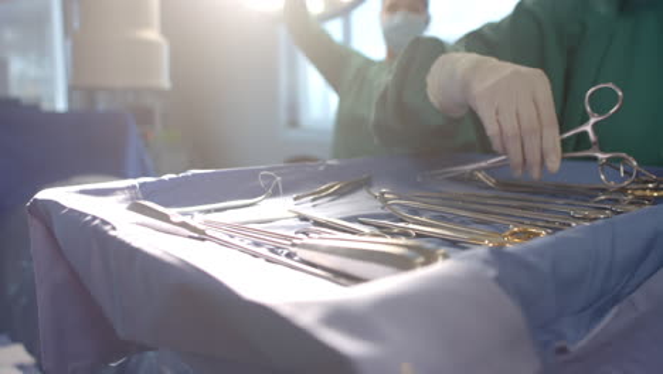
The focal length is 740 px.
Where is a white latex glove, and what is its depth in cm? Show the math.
Pixel: (502, 106)
Endpoints: (439, 57), (560, 153)
Size in the image = √((560 − 439)² + (153 − 57)²) = 154 px
Actual size ≈ 14.9 cm
Depth = focal length × actual size ÷ size in the image = 740 × 14.9 ÷ 154 = 71.6 cm
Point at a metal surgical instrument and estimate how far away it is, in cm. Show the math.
Pixel: (344, 251)
Endpoints: (206, 223), (444, 257)
Size in the image = √((444 − 206)² + (257 − 223)²) = 240 px
Actual size ≈ 14.6 cm
Depth = focal length × actual size ÷ size in the image = 740 × 14.6 ÷ 240 = 45.0 cm
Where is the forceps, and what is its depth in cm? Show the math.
Pixel: (590, 152)
Endpoints: (425, 174), (632, 157)
Size in the image = √((632 − 425)² + (174 − 157)²) = 208 px
Actual size ≈ 19.6 cm
Depth = focal length × actual size ÷ size in the image = 740 × 19.6 ÷ 208 = 69.7 cm
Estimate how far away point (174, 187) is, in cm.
67.1
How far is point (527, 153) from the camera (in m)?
0.703
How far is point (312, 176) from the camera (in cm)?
75.3
